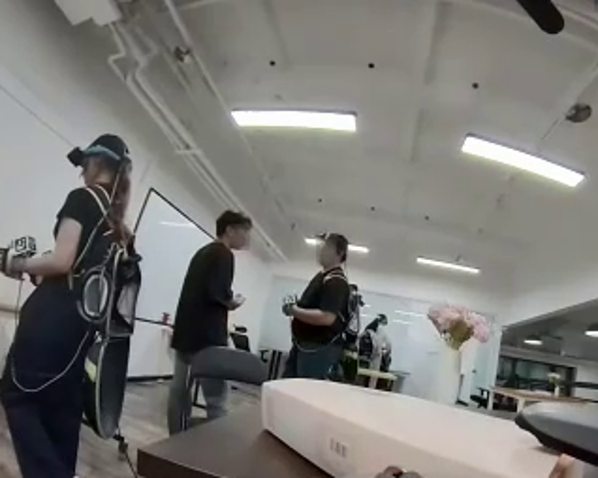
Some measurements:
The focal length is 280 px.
Pixel x=149, y=318 — depth, in m? Roughly is fine. 2.3 meters
Compute the norm of the vector from the spot located at x=395, y=435 to pixel x=160, y=264. (Unit: m) Roughly is fine. 2.6 meters
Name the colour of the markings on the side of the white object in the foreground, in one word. Black
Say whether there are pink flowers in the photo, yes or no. Yes, pink flowers are visible.
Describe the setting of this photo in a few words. An indoor office or workshop space
Is pixel x=561, y=320 further away from the camera than pixel x=160, y=264? yes
Next: the spot located at x=395, y=435 or pixel x=378, y=79, which is closer to the camera? the spot located at x=395, y=435
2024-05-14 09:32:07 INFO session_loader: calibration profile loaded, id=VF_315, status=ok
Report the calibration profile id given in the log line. The id is VF_315.
